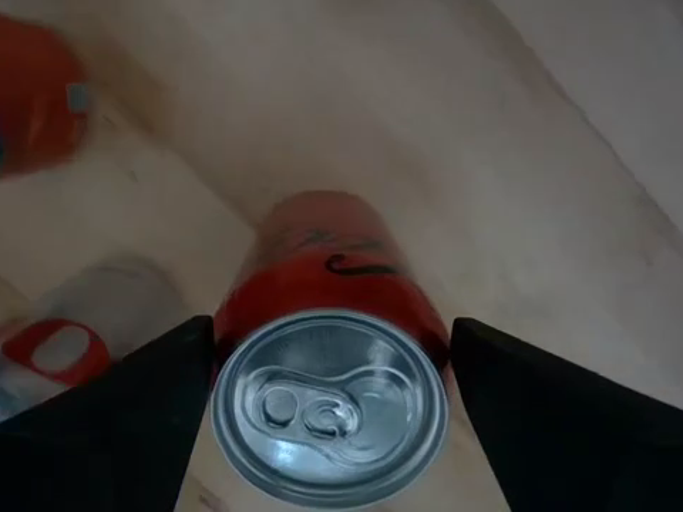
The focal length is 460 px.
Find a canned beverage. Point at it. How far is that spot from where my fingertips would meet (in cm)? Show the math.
Where the fingertips would meet: pixel (339, 340), depth ≈ 11.0 cm
Canned beverage: pixel (329, 404), depth ≈ 10.1 cm
Forward = object depth - fingertip depth = 10.1 - 11.0 = -0.9 cm
Right of the fingertips ≈ -0.3 cm
Down from the fingertips ≈ 1.3 cm
Straight-line distance = sqrt(forward^2 + right^2 + down^2) = sqrt((-0.9)^2 + (-0.3)^2 + 1.3^2) = 1.6 cm
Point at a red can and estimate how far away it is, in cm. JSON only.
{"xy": [323, 263], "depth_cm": 11.1}
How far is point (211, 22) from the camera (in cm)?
19.3
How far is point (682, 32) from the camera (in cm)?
18.1
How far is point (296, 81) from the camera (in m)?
0.198
